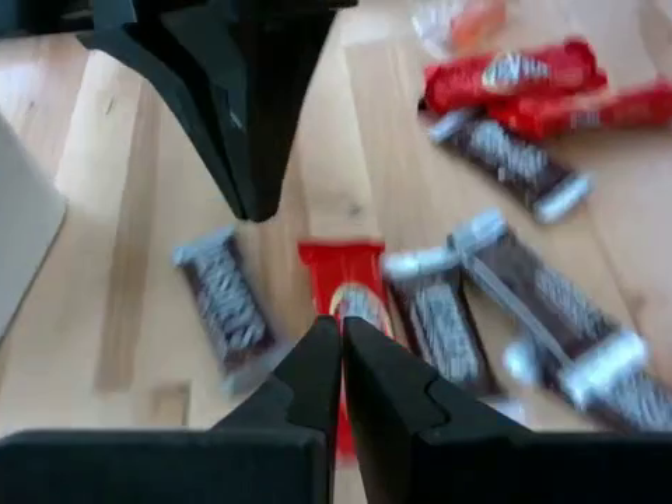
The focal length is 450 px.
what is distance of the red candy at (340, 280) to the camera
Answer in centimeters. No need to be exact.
about 19 cm
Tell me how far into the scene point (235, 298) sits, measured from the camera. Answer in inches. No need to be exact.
about 8 in
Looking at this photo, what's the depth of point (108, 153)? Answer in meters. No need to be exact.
about 0.25 m
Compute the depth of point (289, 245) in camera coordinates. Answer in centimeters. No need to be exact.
about 21 cm
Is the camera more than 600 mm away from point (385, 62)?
no
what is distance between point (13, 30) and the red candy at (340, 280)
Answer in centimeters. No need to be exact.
about 15 cm
